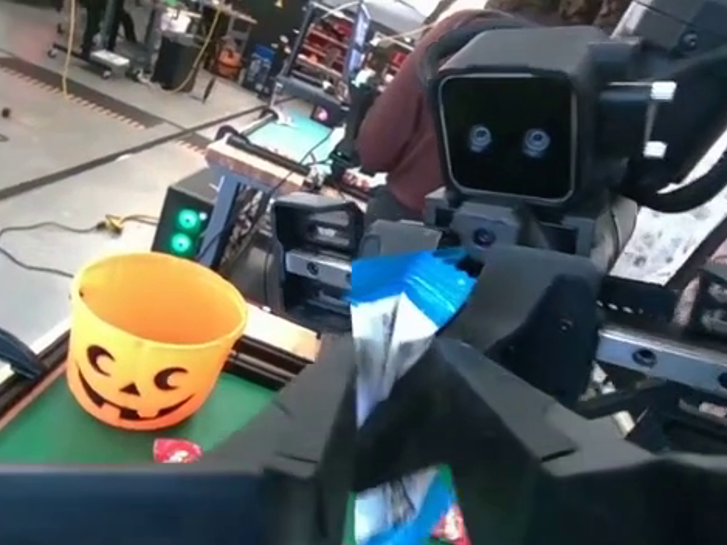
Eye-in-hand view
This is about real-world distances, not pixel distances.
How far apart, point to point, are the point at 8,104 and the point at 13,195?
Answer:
148cm
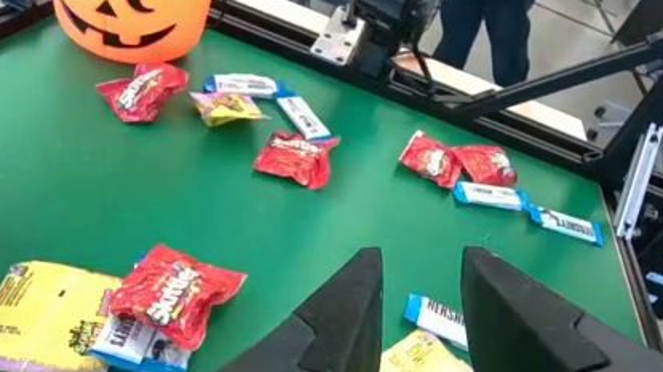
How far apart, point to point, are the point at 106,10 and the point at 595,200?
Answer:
62cm
